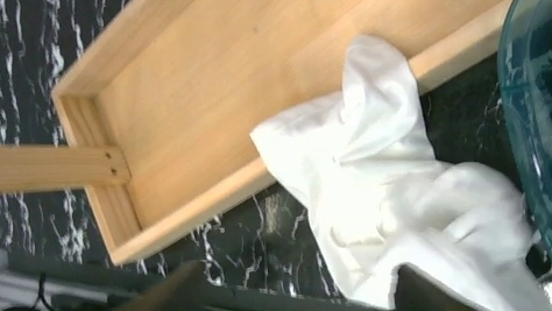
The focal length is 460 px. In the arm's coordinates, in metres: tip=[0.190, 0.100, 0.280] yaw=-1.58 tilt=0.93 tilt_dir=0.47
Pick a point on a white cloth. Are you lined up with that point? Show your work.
White cloth: pixel (349, 150)
Going straight down, the gripper lands at: (456, 217)
Offset right in the picture ≈ -0.080 m
Offset up in the picture ≈ 0.051 m
Picture right, in the arm's axes = (cos(yaw), sin(yaw)) = (cos(-1.58), sin(-1.58)) = (-0.009, -1.000)
Picture up, in the arm's axes = (-sin(yaw), cos(yaw)) = (1.000, -0.009)
Move = offset right * picture right + offset up * picture up = -0.080 * (-0.009, -1.000) + 0.051 * (1.000, -0.009) = (0.052, 0.080) m
Target = tip + move = (0.190, 0.100) + (0.052, 0.080) = (0.242, 0.180) m
Distance to move = sqrt(0.052^2 + 0.080^2) = 0.095 m
Lined up (within 0.02 m)? 0.095 >= 0.02, so no
